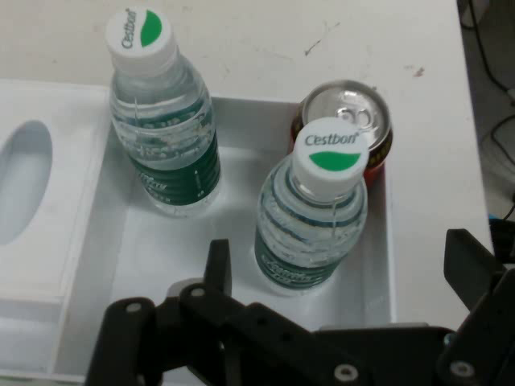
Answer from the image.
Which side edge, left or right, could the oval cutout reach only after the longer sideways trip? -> right
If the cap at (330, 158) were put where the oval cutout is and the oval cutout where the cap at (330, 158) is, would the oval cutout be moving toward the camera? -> yes
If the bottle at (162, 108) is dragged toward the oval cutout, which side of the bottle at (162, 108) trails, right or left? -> right
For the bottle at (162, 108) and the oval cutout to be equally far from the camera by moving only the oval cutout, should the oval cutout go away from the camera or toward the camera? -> toward the camera
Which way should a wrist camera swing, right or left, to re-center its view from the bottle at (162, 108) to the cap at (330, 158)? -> right
